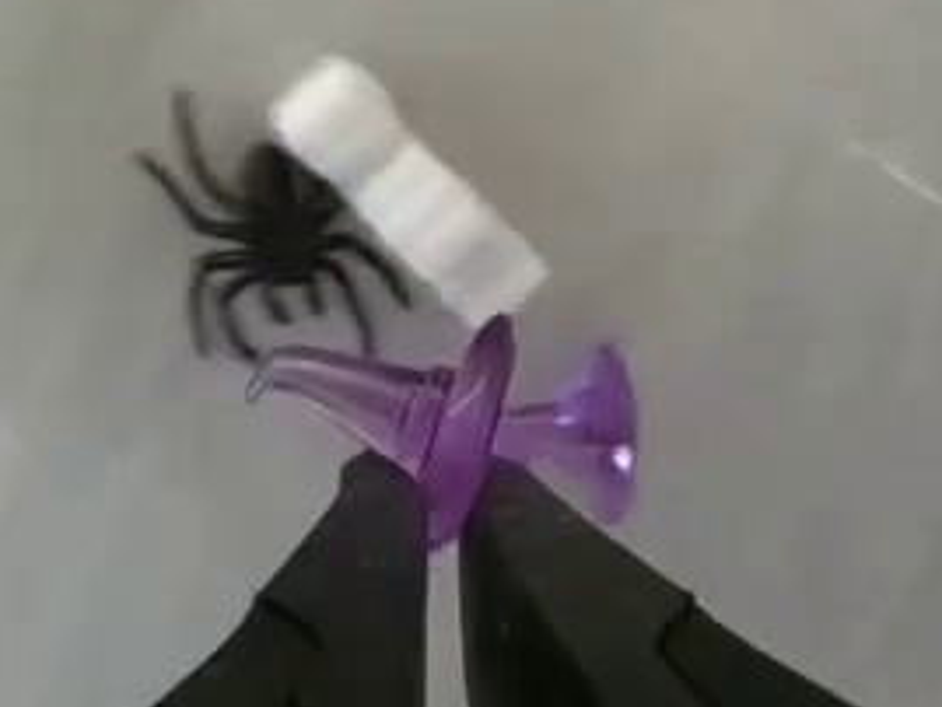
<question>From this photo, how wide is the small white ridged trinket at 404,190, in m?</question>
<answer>Just about 0.011 m.</answer>
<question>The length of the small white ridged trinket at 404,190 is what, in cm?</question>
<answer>About 3.6 cm.</answer>
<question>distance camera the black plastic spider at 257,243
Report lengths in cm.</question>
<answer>I'd say 13.2 cm.</answer>
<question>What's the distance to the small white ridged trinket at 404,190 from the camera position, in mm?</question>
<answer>Estimated at 125 mm.</answer>
